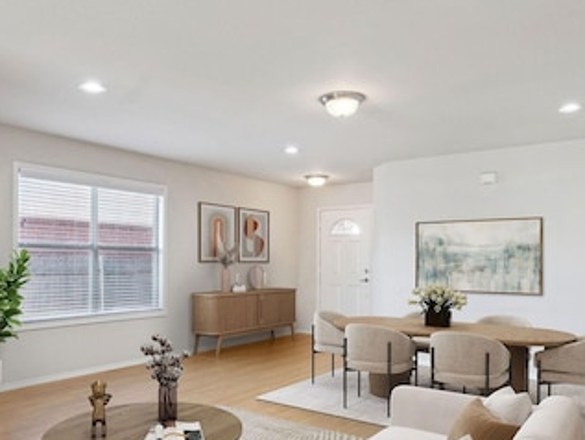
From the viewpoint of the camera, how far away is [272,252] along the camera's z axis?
8643 millimetres

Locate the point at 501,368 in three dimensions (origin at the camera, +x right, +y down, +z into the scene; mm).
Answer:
(1568, 1132, 3922)

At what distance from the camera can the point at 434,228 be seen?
6483mm

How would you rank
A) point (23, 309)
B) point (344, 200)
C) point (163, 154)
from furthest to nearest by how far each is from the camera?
point (344, 200)
point (163, 154)
point (23, 309)

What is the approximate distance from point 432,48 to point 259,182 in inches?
209

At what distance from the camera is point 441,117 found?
486cm

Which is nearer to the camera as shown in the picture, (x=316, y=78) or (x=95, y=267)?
(x=316, y=78)

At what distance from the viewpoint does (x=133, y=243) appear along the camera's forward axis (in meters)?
6.43

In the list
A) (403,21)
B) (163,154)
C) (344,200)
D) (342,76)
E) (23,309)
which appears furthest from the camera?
(344,200)

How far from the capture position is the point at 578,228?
221 inches

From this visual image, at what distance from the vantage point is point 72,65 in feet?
11.8

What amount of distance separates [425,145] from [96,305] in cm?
415

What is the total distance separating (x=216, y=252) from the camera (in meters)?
7.51

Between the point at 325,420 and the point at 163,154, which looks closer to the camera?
the point at 325,420

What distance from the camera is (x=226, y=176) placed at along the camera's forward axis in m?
7.80

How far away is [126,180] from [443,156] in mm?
3832

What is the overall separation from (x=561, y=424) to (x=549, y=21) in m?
2.13

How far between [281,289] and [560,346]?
4.76 meters

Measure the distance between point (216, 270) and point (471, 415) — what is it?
5.85m

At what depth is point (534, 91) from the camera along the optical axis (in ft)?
13.7

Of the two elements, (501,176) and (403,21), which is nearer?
(403,21)

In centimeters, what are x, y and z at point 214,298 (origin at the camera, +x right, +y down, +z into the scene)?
(-105, 107, 694)

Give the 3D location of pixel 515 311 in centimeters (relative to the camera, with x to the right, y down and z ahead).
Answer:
(251, 105, 594)
